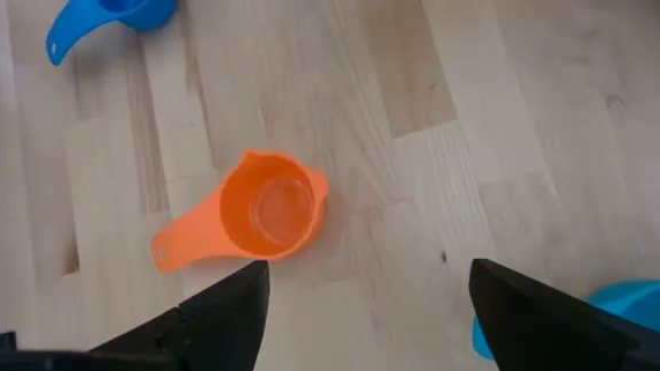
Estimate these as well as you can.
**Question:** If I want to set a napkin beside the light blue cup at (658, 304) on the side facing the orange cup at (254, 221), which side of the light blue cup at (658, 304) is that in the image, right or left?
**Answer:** left

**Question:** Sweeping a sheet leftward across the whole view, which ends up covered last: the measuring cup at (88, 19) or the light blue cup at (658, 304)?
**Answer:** the measuring cup

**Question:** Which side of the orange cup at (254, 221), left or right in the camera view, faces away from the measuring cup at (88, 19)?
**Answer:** right

